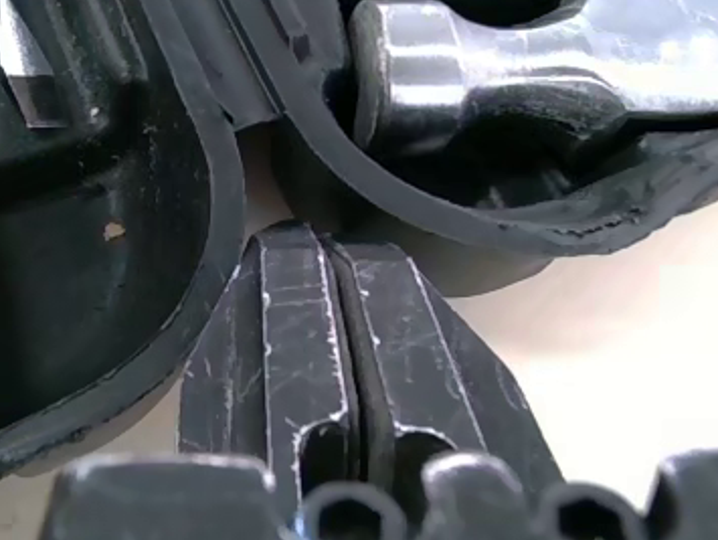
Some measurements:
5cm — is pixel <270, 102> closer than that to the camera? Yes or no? no
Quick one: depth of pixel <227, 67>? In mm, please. Looks like 109mm.
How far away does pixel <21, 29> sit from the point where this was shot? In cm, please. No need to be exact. Roughly 11cm from the viewpoint.
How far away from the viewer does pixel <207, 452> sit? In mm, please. That's 64mm.
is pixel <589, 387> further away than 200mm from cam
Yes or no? no
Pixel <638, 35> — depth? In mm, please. Pixel <638, 35> sits about 126mm away.
